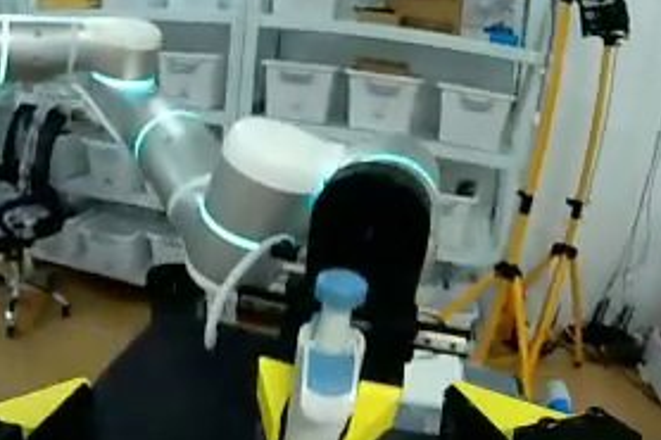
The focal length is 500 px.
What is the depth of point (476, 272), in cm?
220.7
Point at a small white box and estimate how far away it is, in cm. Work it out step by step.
Position in the image: (296, 84)
Opposite edges: (266, 87), (330, 95)
Size in the image = √((330 - 266)² + (95 - 87)²) = 64 px
True size ≈ 24.9 cm
Distance from the camera = focal length · true size / size in the image = 500 · 24.9 / 64 = 194.5 cm
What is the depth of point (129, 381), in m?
0.726
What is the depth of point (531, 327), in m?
2.294
